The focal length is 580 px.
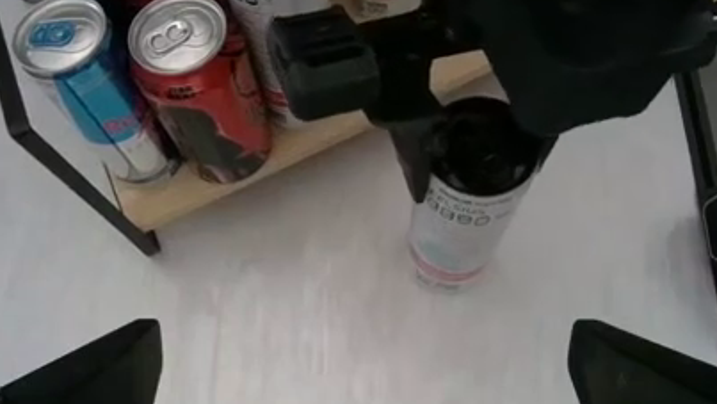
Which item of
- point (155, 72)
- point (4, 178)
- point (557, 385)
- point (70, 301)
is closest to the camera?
point (155, 72)

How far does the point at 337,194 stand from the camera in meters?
0.448

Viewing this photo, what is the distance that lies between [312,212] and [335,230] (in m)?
0.023

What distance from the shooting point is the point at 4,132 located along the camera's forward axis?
482 mm

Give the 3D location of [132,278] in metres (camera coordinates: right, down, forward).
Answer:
(-0.173, 0.058, 0.422)

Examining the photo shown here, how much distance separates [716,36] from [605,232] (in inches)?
10.66

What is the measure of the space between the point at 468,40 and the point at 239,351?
0.890 feet

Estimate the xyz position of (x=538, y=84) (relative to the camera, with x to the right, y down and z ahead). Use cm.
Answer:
(5.6, -3.7, 19.1)

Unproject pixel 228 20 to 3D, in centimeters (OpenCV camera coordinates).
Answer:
(-7.1, -9.8, 31.4)

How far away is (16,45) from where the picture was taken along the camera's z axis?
293 millimetres

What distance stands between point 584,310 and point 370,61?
276 mm

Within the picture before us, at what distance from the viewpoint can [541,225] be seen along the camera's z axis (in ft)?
1.423

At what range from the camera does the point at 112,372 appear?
81mm

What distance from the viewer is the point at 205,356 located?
0.396 m

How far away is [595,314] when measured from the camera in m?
0.405

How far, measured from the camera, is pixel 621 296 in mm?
410

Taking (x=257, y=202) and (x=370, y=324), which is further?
(x=257, y=202)

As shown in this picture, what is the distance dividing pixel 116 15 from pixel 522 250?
310 mm

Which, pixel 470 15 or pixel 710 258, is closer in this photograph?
pixel 470 15

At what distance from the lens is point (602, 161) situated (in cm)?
45.5

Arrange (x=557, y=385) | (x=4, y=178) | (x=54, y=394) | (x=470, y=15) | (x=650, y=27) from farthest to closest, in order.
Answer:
(x=4, y=178)
(x=557, y=385)
(x=470, y=15)
(x=650, y=27)
(x=54, y=394)

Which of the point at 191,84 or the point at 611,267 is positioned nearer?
the point at 191,84

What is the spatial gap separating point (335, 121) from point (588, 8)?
9.90 inches
